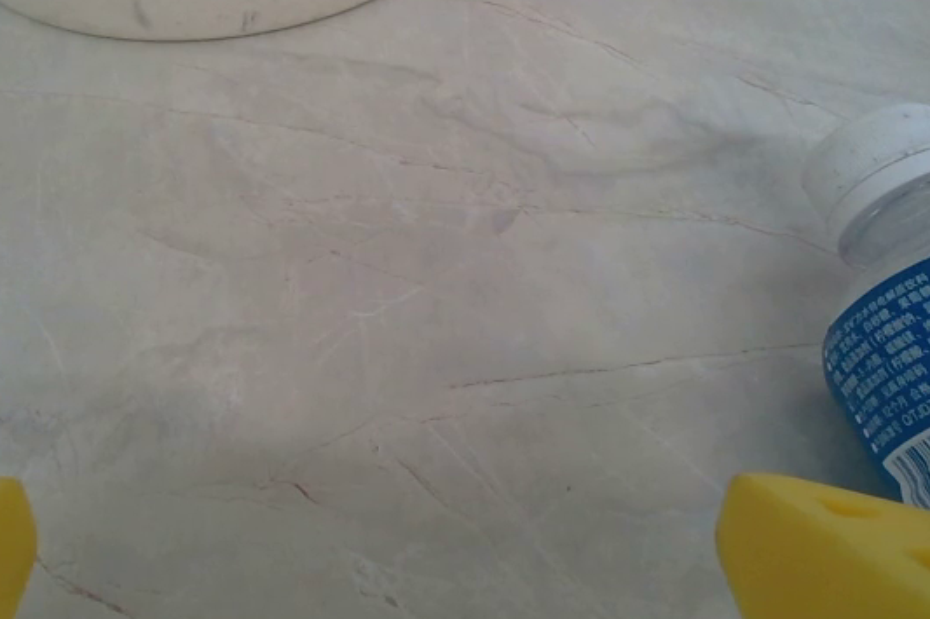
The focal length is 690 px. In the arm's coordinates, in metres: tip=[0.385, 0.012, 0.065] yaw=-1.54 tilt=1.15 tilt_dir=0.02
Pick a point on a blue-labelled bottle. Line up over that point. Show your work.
Blue-labelled bottle: pixel (888, 307)
Spot straight below the gripper: (369, 599)
Error right in the picture: about 0.092 m
Error up in the picture: about 0.036 m
Picture right, in the arm's axes = (cos(yaw), sin(yaw)) = (cos(-1.54), sin(-1.54)) = (0.031, -1.000)
Picture up, in the arm's axes = (-sin(yaw), cos(yaw)) = (1.000, 0.031)
Move = error right * picture right + error up * picture up = 0.092 * (0.031, -1.000) + 0.036 * (1.000, 0.031) = (0.039, -0.091) m
Goal = tip + move = (0.385, 0.012) + (0.039, -0.091) = (0.424, -0.079) m
Distance to move = sqrt(0.039^2 + (-0.091)^2) = 0.099 m
Lined up to begin with (within 0.02 m)? 0.099 >= 0.02, so no
